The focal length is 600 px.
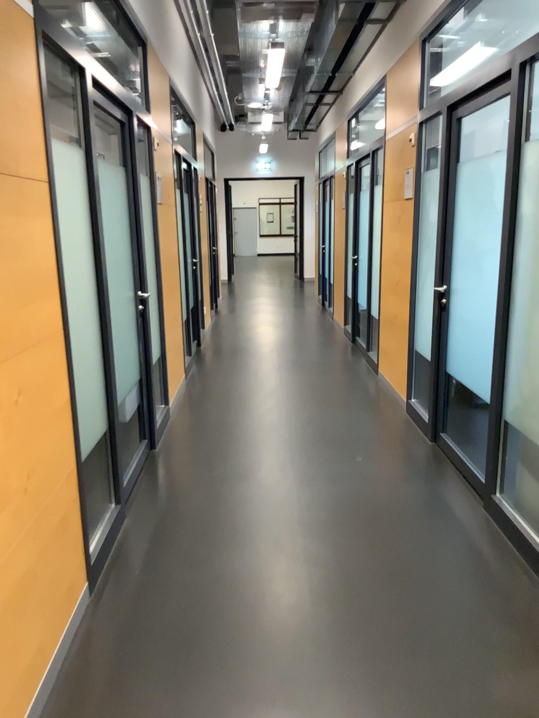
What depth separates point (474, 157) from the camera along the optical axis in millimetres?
3078

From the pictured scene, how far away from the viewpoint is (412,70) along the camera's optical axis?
402 centimetres

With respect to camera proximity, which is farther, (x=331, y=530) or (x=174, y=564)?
(x=331, y=530)

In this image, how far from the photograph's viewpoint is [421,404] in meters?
4.12

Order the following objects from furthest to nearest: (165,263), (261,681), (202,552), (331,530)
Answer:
(165,263)
(331,530)
(202,552)
(261,681)

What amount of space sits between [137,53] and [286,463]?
2765mm

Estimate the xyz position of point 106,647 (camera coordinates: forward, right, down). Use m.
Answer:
(2.06, -0.57, 1.01)

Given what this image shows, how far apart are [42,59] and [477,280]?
87.1 inches

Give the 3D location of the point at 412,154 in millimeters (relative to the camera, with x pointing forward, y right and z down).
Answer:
(4176, 997, -1423)

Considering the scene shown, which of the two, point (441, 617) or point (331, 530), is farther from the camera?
point (331, 530)

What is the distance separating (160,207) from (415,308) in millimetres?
1939

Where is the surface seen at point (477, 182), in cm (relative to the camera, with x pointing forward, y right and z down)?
(305, 106, -90)

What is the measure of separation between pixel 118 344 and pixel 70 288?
2.84 ft

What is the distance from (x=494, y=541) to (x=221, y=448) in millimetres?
1785

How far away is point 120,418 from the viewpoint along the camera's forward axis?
2994mm

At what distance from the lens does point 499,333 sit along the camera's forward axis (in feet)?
8.63

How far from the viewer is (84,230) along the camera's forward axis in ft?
7.96

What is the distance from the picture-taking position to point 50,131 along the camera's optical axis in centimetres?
203

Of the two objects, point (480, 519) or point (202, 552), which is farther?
point (480, 519)

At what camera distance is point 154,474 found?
3.51 m

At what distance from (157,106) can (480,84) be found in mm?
2234

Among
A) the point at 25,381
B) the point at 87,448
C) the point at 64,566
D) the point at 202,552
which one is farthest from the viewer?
the point at 202,552

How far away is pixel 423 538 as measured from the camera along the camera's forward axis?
2727 mm
